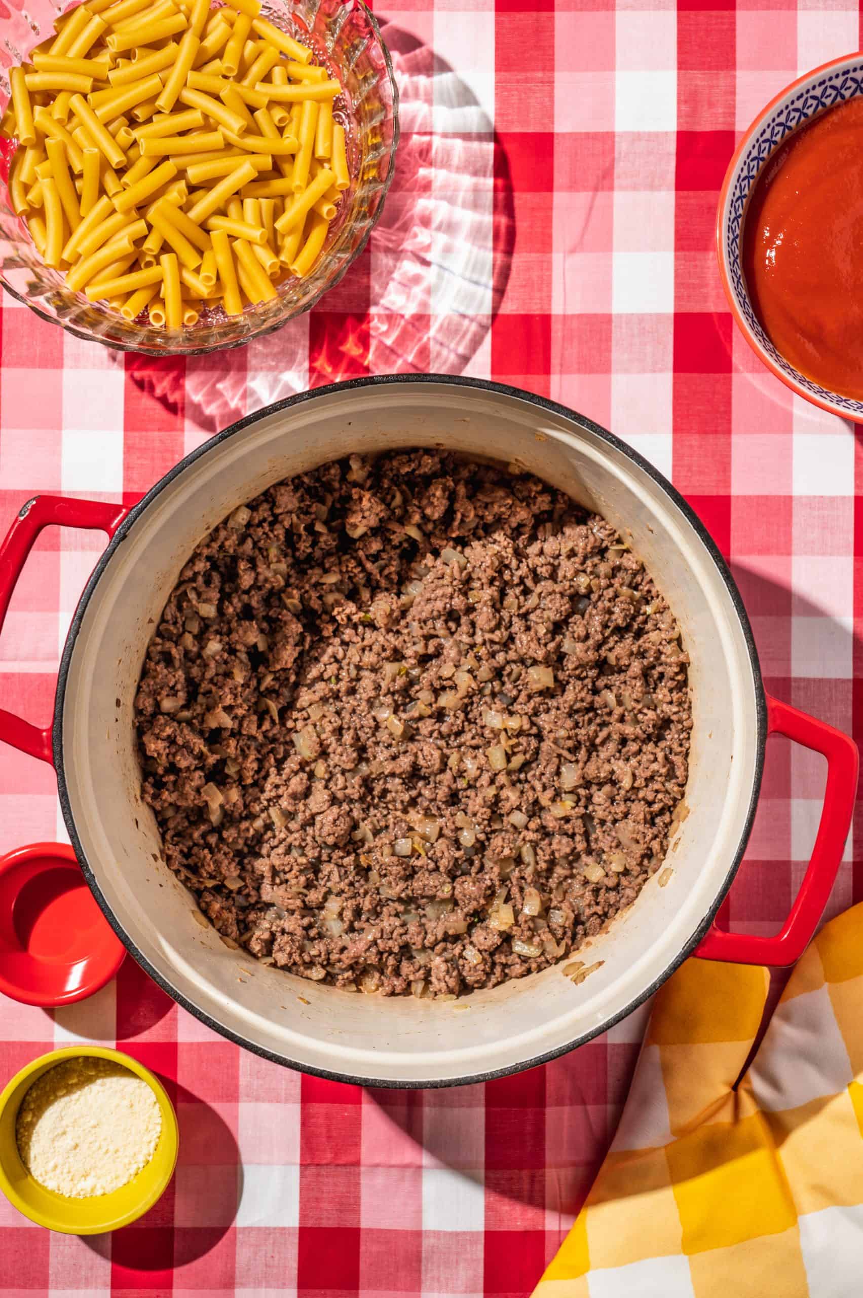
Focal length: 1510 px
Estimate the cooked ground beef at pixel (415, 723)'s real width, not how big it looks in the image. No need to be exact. 213 millimetres.
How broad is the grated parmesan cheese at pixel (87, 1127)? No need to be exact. 56 millimetres.
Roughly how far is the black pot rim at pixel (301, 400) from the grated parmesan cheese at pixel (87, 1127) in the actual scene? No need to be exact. 316 millimetres.
